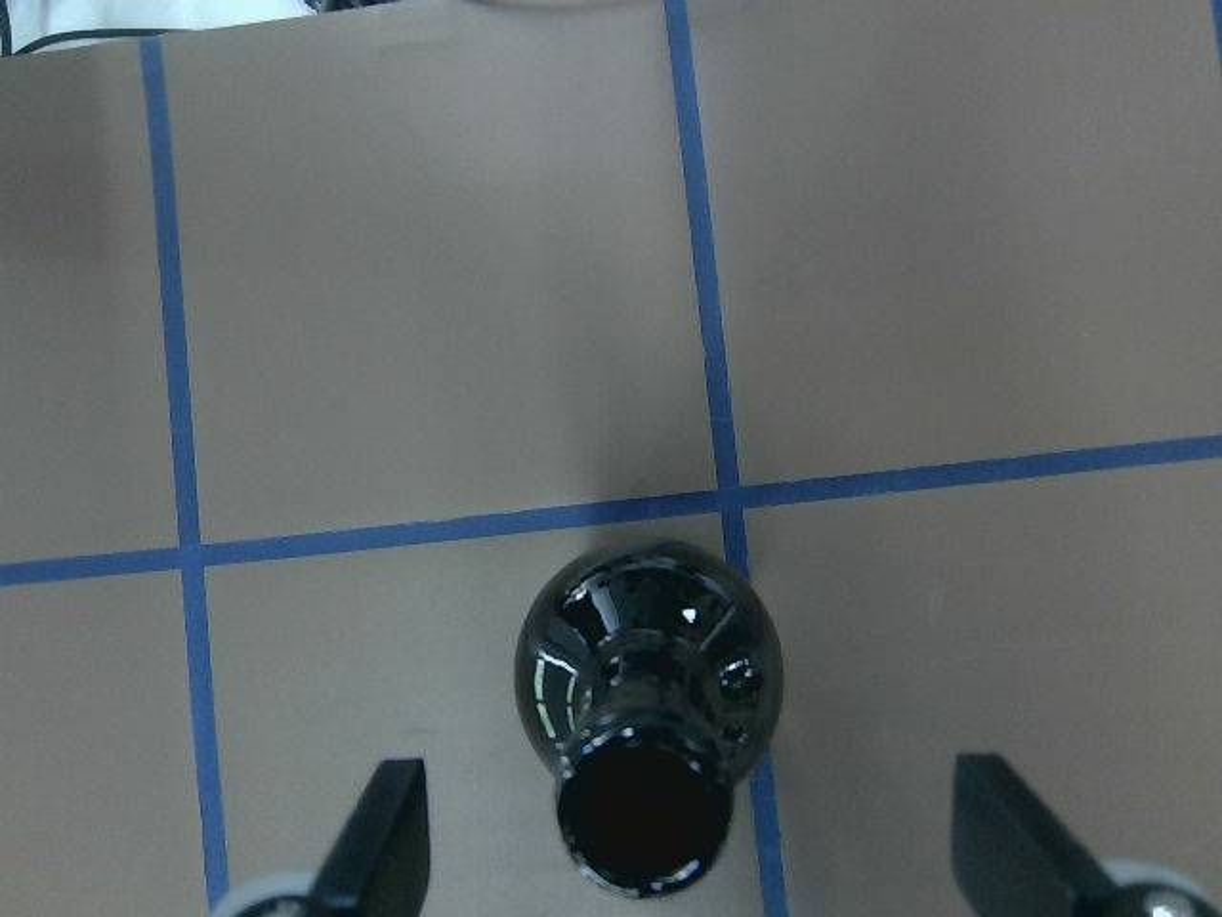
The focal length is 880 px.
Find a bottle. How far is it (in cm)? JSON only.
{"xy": [646, 667], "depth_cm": 18.2}
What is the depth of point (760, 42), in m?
0.40
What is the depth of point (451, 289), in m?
0.40
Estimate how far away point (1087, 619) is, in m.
0.38
